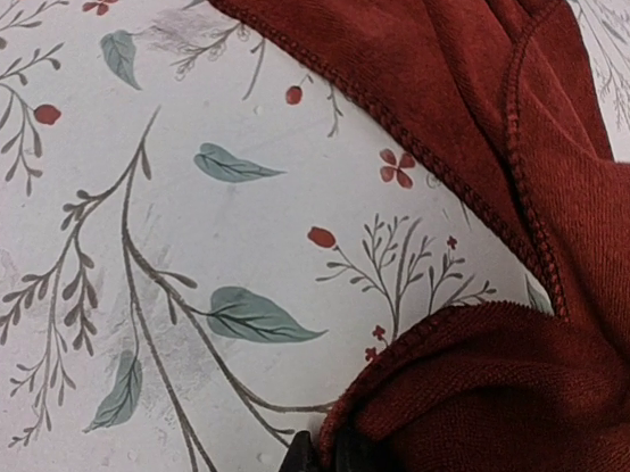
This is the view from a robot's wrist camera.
What is the distance between the camera and the spot at pixel (620, 280)? Give it in inches. Reply in plain English.
Answer:
3.6 inches from the camera.
For the spot at pixel (425, 114) and the spot at pixel (320, 341), whose distance to the camera is larger? Reply in plain English.
Answer:
The more distant is the spot at pixel (425, 114).
How much farther from the viewer is the spot at pixel (279, 171) than the spot at pixel (86, 298)? Give it in inches. Reply in plain English.
Answer:
Around 0.9 inches deeper.
How far does the camera sit from the spot at pixel (562, 230)? Give it in inches. Reply in plain English.
Answer:
The spot at pixel (562, 230) sits about 4.1 inches away.
For the log: distance between the spot at pixel (320, 341) and the spot at pixel (620, 280)? Give it in inches. Reply in plain English.
Answer:
Approximately 3.6 inches.
Depth to the spot at pixel (304, 324), please. Give it in inches. Reply in plain English.
Answer:
About 4.1 inches.
